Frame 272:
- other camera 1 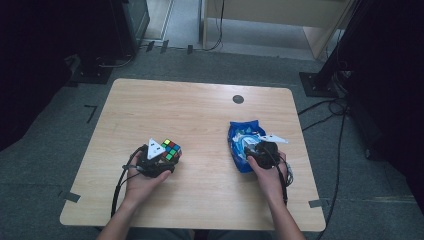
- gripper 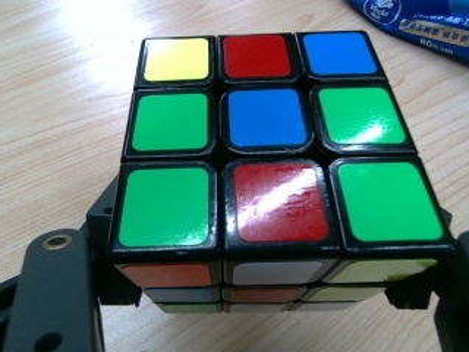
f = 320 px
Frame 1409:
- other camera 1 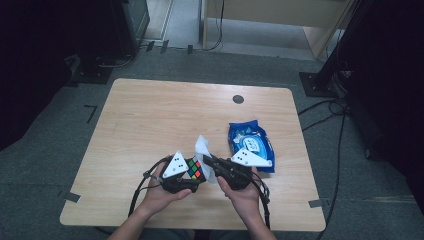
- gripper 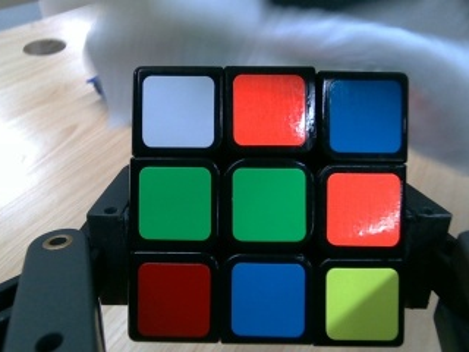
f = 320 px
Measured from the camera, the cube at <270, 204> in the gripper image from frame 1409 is 7.0 cm away.
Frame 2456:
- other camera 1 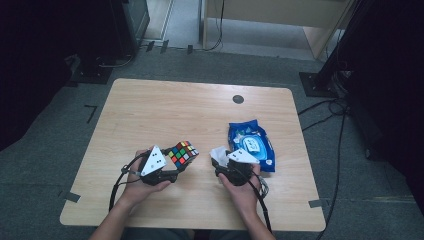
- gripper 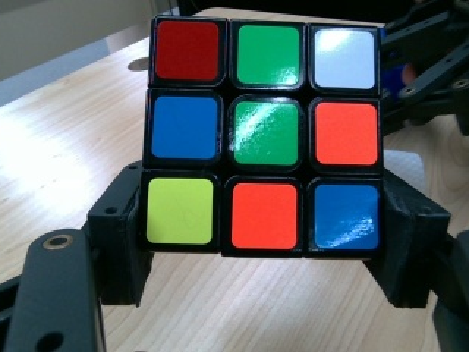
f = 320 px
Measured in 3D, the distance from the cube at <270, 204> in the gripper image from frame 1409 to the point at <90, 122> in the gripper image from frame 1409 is 25.8 cm.
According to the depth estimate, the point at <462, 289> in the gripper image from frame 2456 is 6.5 cm from the camera.
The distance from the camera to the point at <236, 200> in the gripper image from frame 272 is 6.3 cm.
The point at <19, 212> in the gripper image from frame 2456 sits 24.4 cm from the camera.
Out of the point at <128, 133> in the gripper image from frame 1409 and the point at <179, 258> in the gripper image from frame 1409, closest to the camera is the point at <179, 258> in the gripper image from frame 1409.
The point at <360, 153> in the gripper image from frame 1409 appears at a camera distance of 7.0 cm.
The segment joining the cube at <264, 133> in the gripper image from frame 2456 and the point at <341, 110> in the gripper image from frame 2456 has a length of 1.9 cm.
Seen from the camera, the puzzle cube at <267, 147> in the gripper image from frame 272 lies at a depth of 7.0 cm.
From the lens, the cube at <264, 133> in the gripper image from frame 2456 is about 7.7 cm away.
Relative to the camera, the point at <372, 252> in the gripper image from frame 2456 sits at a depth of 7.6 cm.
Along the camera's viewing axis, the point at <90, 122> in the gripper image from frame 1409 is 28.0 cm out.
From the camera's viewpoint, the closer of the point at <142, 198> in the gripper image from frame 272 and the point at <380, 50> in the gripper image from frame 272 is the point at <142, 198> in the gripper image from frame 272.
